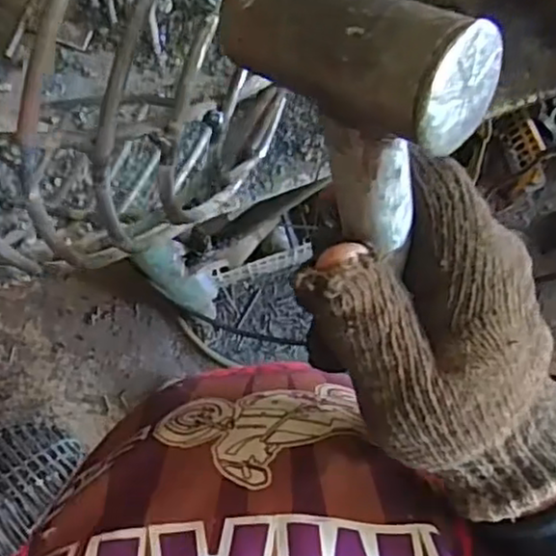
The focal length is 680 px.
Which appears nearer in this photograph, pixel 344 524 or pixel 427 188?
pixel 427 188

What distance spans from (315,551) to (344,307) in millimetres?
116

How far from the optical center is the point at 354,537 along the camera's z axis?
0.919ft

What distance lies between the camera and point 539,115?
1247mm

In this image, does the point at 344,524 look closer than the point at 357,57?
No

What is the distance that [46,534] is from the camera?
0.968 ft

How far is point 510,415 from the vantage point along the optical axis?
233mm

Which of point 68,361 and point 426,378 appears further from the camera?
point 68,361

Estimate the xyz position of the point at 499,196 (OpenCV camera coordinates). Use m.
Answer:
(0.423, -0.153, 1.293)

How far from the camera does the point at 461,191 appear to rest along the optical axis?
0.725ft

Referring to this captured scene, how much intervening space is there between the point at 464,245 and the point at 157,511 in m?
0.172

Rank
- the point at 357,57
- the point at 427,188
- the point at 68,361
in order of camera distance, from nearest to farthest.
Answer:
1. the point at 357,57
2. the point at 427,188
3. the point at 68,361

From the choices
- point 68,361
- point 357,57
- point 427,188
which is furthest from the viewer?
point 68,361

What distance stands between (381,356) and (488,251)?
49 millimetres

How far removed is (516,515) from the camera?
25.3cm

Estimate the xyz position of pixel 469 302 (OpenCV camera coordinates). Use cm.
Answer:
(6.3, 0.8, 22.1)

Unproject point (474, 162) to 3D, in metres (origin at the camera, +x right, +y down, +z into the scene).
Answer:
(0.346, -0.200, 1.194)

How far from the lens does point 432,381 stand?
0.221 m

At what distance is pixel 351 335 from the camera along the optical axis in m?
0.218

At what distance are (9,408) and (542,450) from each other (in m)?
1.253

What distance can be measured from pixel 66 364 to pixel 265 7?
125.5cm

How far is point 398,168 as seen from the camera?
197mm
